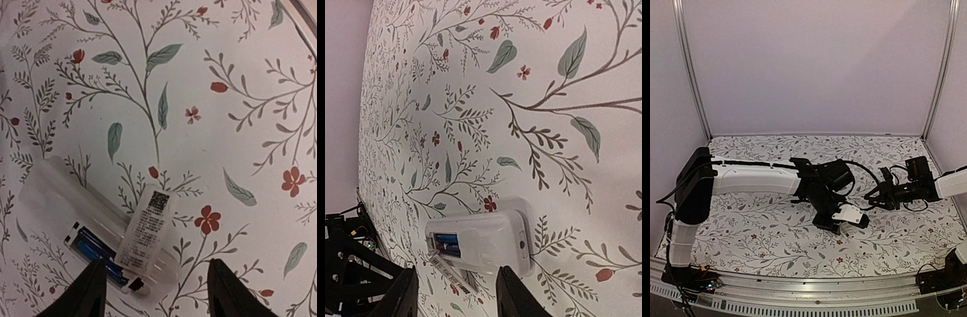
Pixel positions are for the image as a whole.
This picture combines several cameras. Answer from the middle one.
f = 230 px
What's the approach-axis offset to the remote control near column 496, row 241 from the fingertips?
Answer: 4.4 centimetres
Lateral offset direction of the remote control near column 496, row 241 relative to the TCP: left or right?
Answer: right
